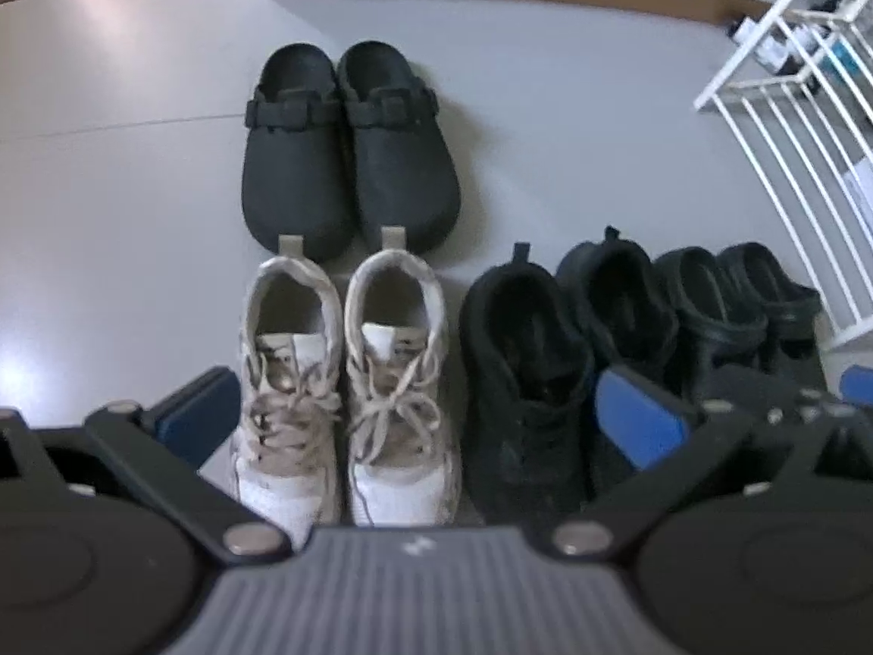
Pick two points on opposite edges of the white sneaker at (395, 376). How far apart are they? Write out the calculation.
True span ≈ 7.6 cm
Endpoints: (349, 378), (440, 376)
Span in pixels = √((440 − 349)² + (378 − 376)²) = 91 px
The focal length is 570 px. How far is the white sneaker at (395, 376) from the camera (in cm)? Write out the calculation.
Depth = focal length × true span / span in pixels = 570 × 7.6 / 91 = 47.6 cm
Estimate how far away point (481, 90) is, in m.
0.736
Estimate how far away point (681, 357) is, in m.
0.562
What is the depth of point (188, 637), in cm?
4.3
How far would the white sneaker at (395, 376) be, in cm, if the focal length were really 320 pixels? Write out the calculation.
Depth = focal length × true span / span in pixels = 320 × 7.6 / 91 = 26.7 cm
